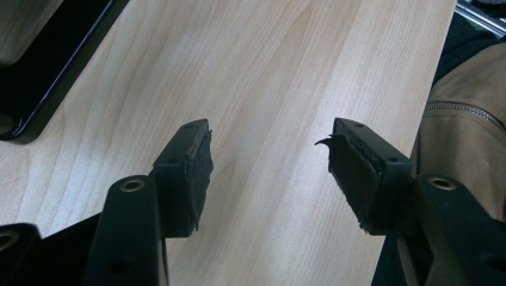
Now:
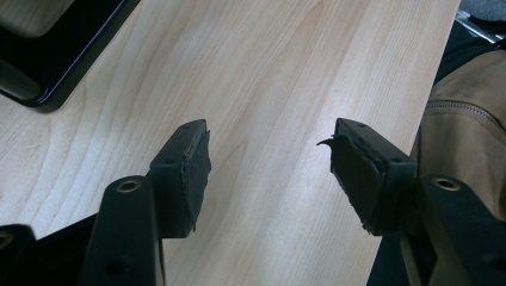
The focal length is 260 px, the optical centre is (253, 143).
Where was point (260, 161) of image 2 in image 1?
[249, 182]
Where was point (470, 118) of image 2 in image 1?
[472, 121]
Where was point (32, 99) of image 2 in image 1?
[6, 133]
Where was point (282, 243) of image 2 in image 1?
[275, 267]
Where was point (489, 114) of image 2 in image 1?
[492, 117]
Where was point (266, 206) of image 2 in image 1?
[257, 229]
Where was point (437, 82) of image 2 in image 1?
[437, 81]
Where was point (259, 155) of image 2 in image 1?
[248, 176]
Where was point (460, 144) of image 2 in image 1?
[460, 150]
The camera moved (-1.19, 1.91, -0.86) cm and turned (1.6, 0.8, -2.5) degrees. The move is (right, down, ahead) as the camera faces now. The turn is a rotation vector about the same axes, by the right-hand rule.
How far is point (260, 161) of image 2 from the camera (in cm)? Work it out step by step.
Match in image 1: (249, 182)
Lens distortion: small
With the camera's turn undone = (249, 182) rotated by (-1.6, -0.8, 2.5) degrees = (243, 189)
Parallax in y = 189 − 161 = 28 px
Pixels from centre = 189 − 143 = 46 px
Depth = (focal length × move down − pixels from centre × move ahead) ÷ parallax = (260 × 1.91 − 46 × (-0.86)) ÷ 28 = (496.6 − (-39.56)) ÷ 28 = 536.16 ÷ 28 = 19.1 cm
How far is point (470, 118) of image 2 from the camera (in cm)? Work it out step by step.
Match in image 1: (472, 121)
Lens distortion: small
With the camera's turn undone = (472, 121) rotated by (-1.6, -0.8, 2.5) degrees = (466, 138)
Parallax in y = 138 − 118 = 20 px
Pixels from centre = 138 − 143 = -5 px
Depth = (focal length × move down − pixels from centre × move ahead) ÷ parallax = (260 × 1.91 − (-5) × (-0.86)) ÷ 20 = (496.6 − 4.3) ÷ 20 = 492.3 ÷ 20 = 24.6 cm
